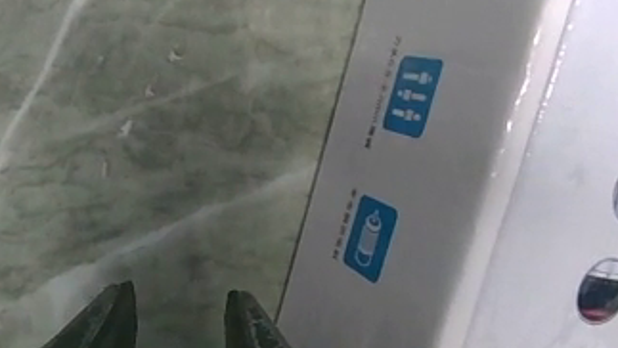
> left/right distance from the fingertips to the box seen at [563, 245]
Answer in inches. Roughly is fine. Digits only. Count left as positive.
-3
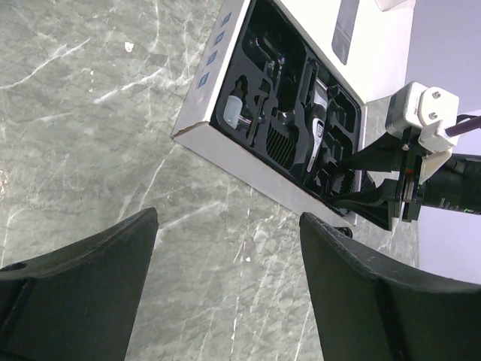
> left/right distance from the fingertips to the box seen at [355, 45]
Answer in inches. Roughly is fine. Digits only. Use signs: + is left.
-7
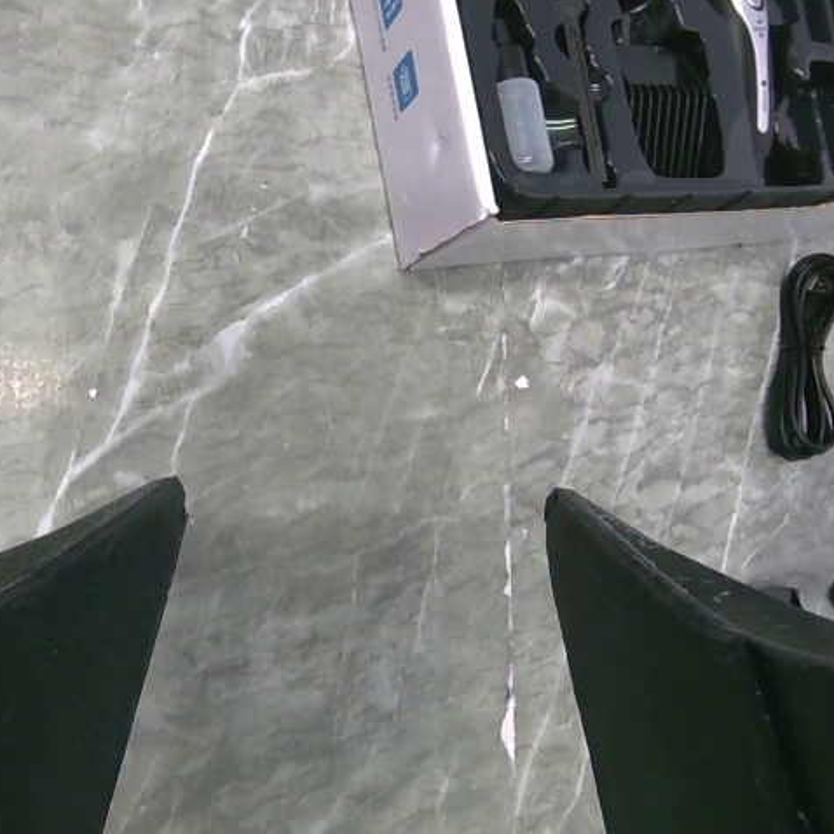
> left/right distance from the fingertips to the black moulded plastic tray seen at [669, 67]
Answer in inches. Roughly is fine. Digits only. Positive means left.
-5
